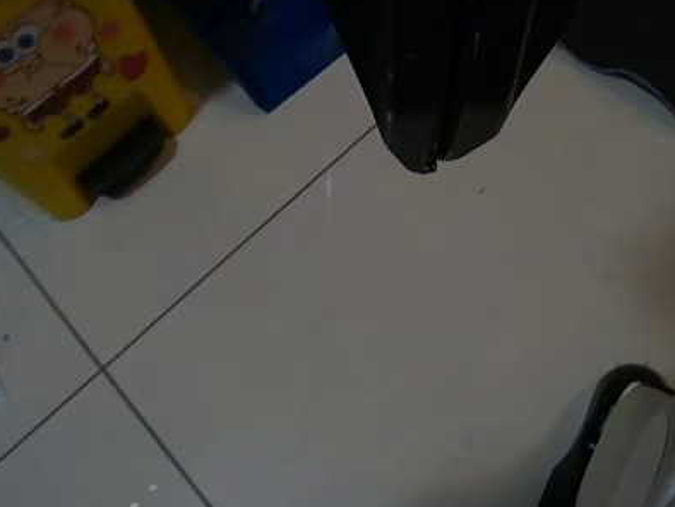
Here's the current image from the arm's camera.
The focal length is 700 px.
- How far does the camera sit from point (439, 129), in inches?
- about 3.3 in
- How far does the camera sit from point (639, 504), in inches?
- about 9.5 in
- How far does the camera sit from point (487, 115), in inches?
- about 3.1 in
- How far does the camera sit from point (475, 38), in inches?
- about 2.8 in
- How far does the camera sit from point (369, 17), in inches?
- about 2.8 in
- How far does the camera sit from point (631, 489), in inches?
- about 10.1 in
